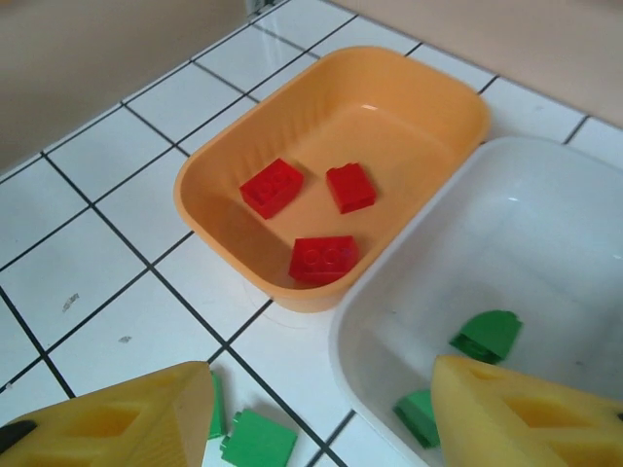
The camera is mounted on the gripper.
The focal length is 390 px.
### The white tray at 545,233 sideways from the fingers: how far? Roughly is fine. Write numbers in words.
nineteen centimetres right

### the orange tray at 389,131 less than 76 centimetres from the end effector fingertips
yep

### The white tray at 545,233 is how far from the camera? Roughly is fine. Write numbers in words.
thirty-one centimetres

